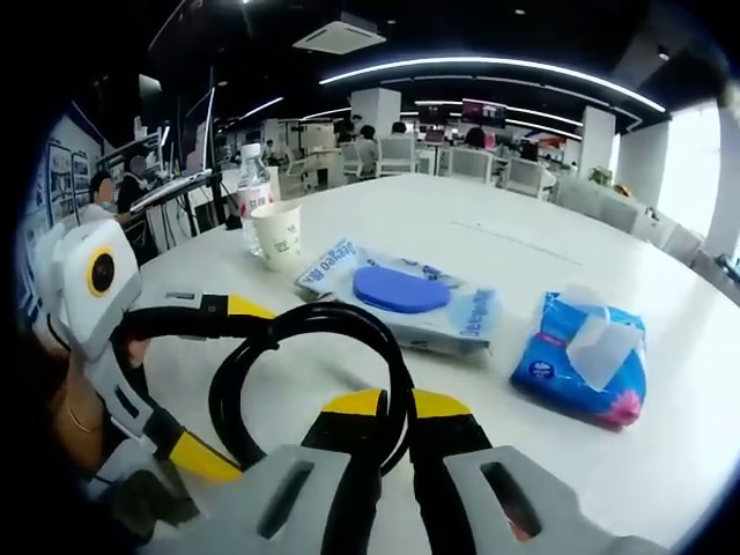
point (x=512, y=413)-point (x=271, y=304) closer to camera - point (x=512, y=413)
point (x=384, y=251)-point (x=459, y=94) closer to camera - point (x=384, y=251)
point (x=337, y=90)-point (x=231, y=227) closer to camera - point (x=231, y=227)
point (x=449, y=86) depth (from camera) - 371.2cm
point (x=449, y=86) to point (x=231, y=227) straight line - 530.6cm
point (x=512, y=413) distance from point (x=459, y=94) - 549.7cm
